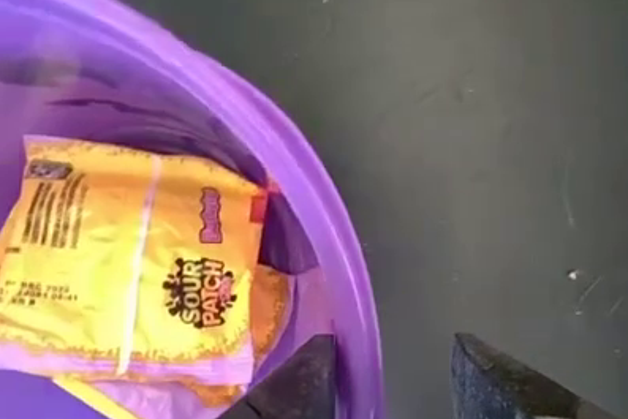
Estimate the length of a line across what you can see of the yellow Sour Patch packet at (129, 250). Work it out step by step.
Physical span ~ 5.5 cm
Edges: (112, 378), (143, 153)
Span in the image = sqrt((143 - 112)**2 + (378 - 153)**2) = 227 px
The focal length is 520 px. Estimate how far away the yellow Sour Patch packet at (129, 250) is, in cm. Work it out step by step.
Distance = focal length * physical span / span in the image = 520 * 5.5 / 227 = 12.6 cm
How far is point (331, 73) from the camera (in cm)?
19.1
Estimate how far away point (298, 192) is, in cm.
9.2
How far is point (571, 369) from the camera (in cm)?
21.6
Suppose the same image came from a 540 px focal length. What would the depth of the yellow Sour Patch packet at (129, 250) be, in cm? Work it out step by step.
Distance = focal length * physical span / span in the image = 540 * 5.5 / 227 = 13.1 cm
